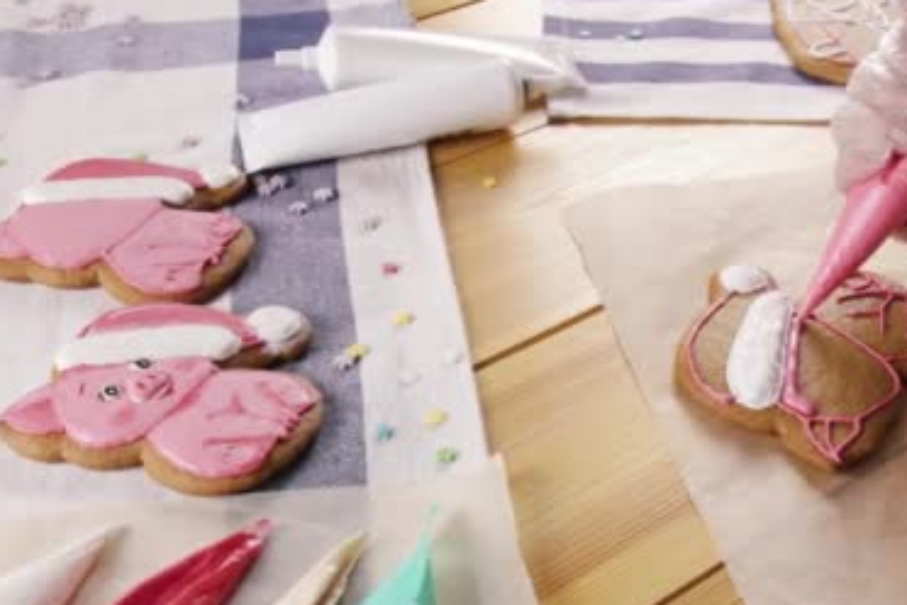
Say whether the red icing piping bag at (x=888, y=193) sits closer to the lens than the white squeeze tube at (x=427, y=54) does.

yep

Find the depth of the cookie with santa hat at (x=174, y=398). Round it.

The range from the camera to the cookie with santa hat at (x=174, y=398) is 26 inches.

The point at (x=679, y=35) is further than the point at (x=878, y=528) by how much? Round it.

The additional distance from the camera to the point at (x=679, y=35), beyond the point at (x=878, y=528), is 10 inches.

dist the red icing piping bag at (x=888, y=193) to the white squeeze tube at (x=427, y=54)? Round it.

distance from the red icing piping bag at (x=888, y=193) to the white squeeze tube at (x=427, y=54) is roughly 10 inches

